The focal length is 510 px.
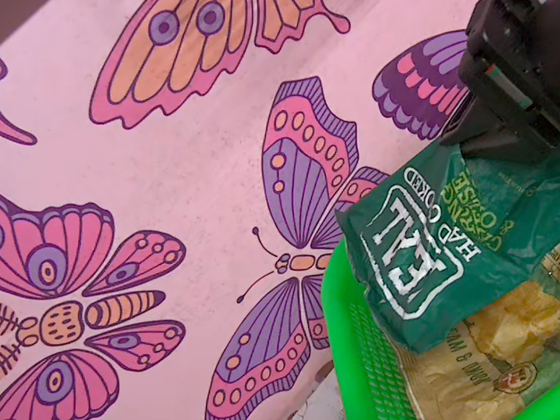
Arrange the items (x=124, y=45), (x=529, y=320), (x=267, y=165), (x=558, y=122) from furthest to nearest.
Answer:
(x=267, y=165) > (x=124, y=45) > (x=529, y=320) > (x=558, y=122)

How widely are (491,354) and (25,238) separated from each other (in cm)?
35.8

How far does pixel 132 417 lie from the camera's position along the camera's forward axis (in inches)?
20.21

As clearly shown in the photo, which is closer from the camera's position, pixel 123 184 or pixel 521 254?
pixel 521 254

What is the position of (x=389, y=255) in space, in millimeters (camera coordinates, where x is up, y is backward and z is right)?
(-25, -301, 65)

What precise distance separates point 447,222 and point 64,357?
0.351 metres

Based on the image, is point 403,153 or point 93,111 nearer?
point 93,111

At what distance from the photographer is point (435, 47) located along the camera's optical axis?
0.509 m

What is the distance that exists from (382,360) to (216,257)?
191mm

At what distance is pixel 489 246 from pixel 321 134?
0.853 ft

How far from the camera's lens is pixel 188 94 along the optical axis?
0.467 m

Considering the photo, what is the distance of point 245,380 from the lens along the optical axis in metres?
0.534

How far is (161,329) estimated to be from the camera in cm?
50.2

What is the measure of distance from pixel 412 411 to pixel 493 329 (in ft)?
0.258

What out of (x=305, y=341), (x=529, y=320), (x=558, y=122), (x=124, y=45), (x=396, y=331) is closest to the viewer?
(x=558, y=122)

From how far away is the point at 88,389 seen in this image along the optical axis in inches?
19.56

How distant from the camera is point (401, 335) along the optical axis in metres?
0.290

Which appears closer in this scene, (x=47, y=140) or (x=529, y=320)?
(x=529, y=320)

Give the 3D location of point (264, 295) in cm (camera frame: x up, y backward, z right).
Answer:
(-7.9, -52.0, -1.2)

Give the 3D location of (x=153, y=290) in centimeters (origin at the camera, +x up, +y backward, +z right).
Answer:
(-6.8, -49.3, -10.2)

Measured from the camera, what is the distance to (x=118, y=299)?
487 millimetres

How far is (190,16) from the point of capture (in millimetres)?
455

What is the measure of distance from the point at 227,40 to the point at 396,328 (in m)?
0.279
